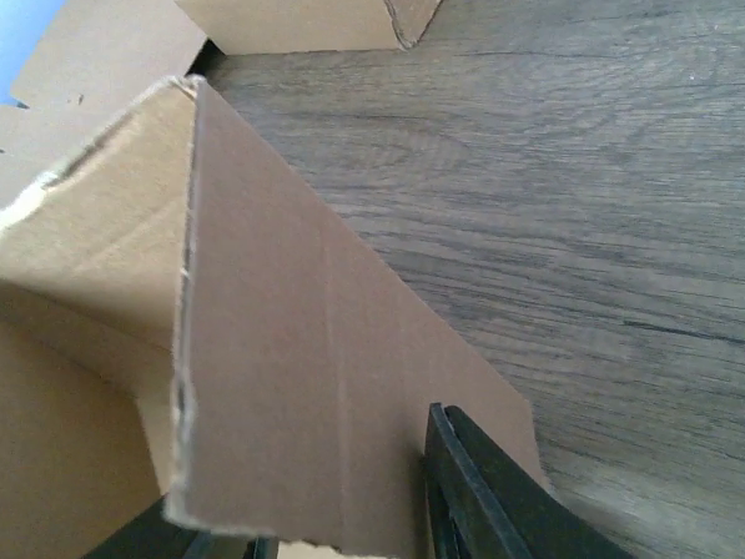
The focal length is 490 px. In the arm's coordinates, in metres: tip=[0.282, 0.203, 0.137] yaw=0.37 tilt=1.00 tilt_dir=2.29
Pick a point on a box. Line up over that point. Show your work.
Box: at (376, 4)
Going straight down, the gripper lands at: (355, 435)
Gap right in the image: about -0.026 m (as if seen from straight overhead; perspective puts the point's pixel right of the landing spot)
Gap up in the image: about 0.247 m
Image right, in the arm's axes = (cos(yaw), sin(yaw)) = (cos(0.37), sin(0.37)) = (0.932, 0.362)
Image up, in the arm's axes = (-sin(yaw), cos(yaw)) = (-0.362, 0.932)
Move = gap right * image right + gap up * image up = -0.026 * (0.932, 0.362) + 0.247 * (-0.362, 0.932) = (-0.114, 0.221) m
New position = tip + move = (0.282, 0.203) + (-0.114, 0.221) = (0.168, 0.424) m
Length of the move = sqrt((-0.114)^2 + 0.221^2) = 0.249 m
Lined up to begin with (within 0.02 m)? 0.249 >= 0.02, so no
